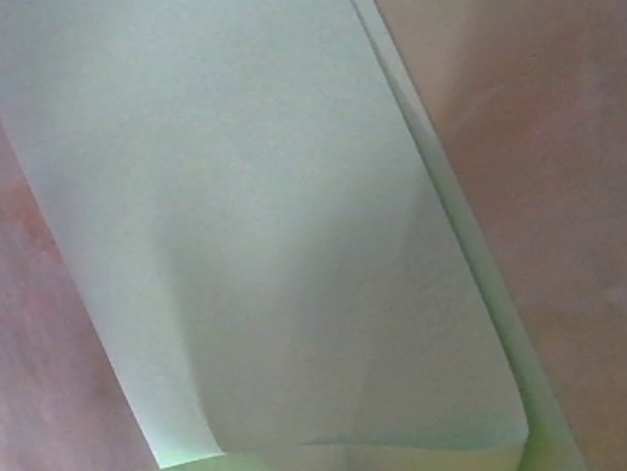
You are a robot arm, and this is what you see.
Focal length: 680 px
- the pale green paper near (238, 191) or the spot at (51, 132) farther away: The spot at (51, 132).
